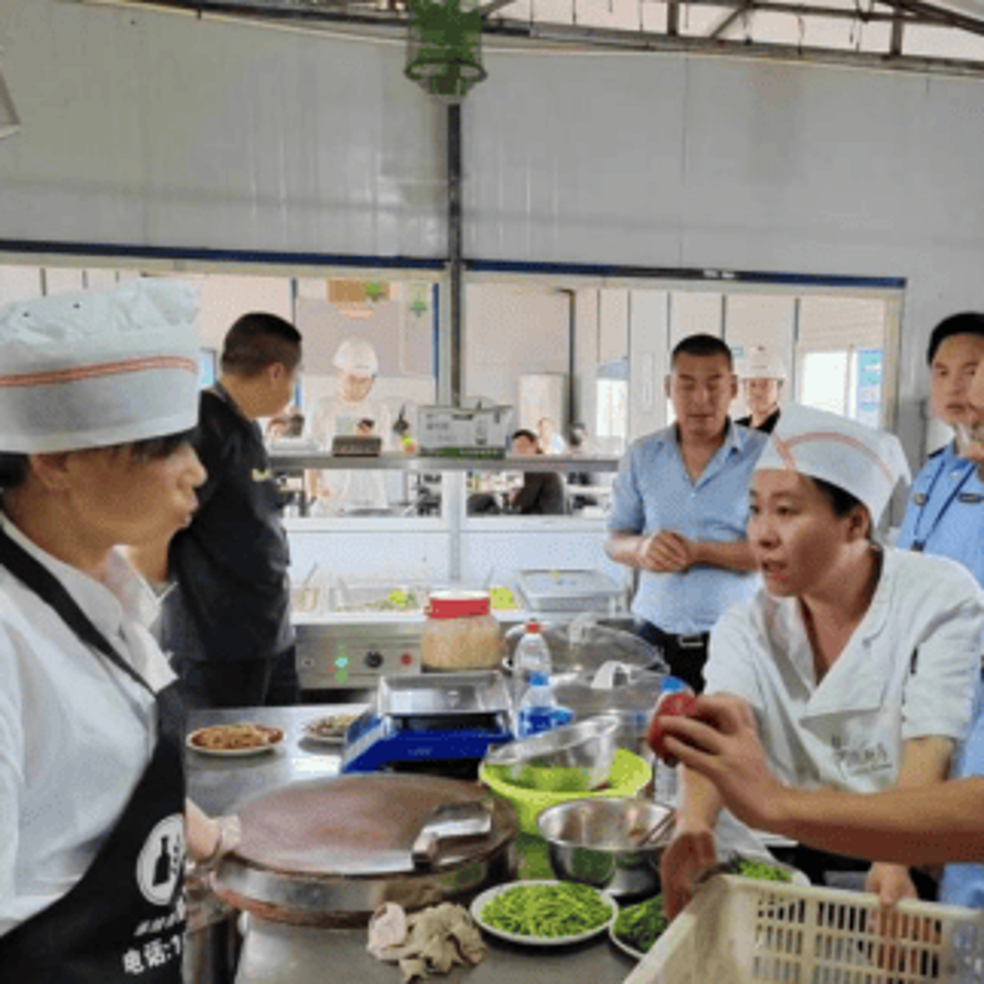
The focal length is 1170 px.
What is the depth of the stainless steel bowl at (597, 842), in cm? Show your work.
Edge pixels: (537, 826), (674, 826)
Physical span ~ 22.8 cm
Span in the image = 674 - 537 = 137 px
Depth = focal length * physical span / span in the image = 1170 * 22.8 / 137 = 194.7 cm
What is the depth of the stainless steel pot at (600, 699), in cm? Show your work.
Edge pixels: (554, 679), (666, 678)
Physical span ~ 28.6 cm
Span in the image = sqrt((666 - 554)**2 + (679 - 678)**2) = 112 px
Depth = focal length * physical span / span in the image = 1170 * 28.6 / 112 = 298.8 cm
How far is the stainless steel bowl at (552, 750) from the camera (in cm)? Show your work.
Edge pixels: (484, 762), (620, 726)
Physical span ~ 25.8 cm
Span in the image = sqrt((620 - 484)**2 + (762 - 726)**2) = 141 px
Depth = focal length * physical span / span in the image = 1170 * 25.8 / 141 = 214.1 cm
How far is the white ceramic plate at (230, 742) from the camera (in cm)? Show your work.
Edge pixels: (188, 744), (283, 736)
Physical span ~ 21.8 cm
Span in the image = sqrt((283 - 188)**2 + (744 - 736)**2) = 95 px
Depth = focal length * physical span / span in the image = 1170 * 21.8 / 95 = 268.5 cm
